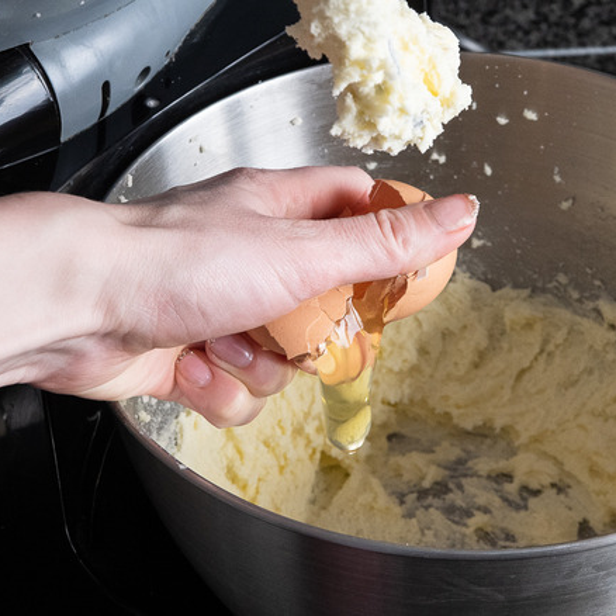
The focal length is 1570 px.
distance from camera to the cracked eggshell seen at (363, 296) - 0.462 m.
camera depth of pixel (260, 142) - 0.523 m.
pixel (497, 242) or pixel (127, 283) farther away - Pixel (497, 242).
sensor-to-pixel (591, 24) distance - 0.688 m.
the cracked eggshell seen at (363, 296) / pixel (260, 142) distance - 0.089 m.
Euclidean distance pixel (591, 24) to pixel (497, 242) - 0.156 m.
